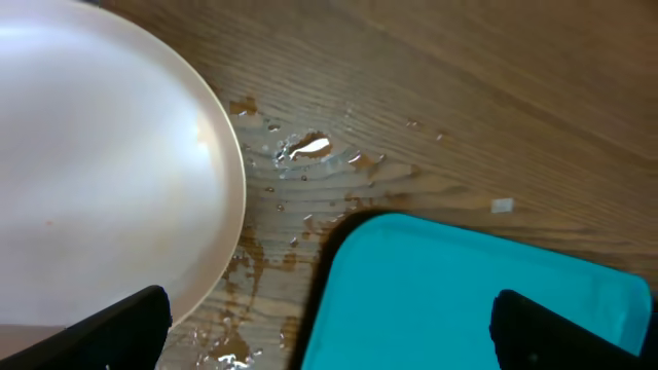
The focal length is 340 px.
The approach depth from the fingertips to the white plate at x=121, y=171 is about 0.104 m.
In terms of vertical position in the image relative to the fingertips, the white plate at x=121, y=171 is further up.
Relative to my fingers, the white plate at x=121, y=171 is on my left.
